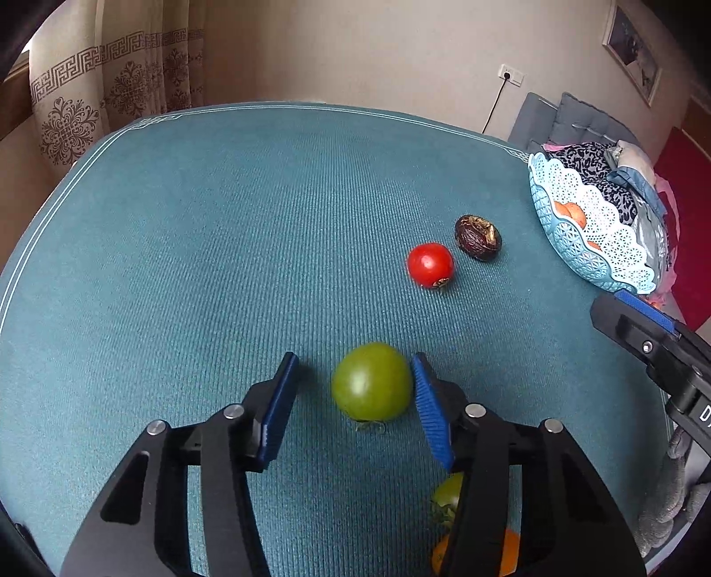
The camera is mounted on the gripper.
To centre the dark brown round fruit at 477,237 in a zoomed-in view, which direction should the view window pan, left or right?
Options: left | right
right
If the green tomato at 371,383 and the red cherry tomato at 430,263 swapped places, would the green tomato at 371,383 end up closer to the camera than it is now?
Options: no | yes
no
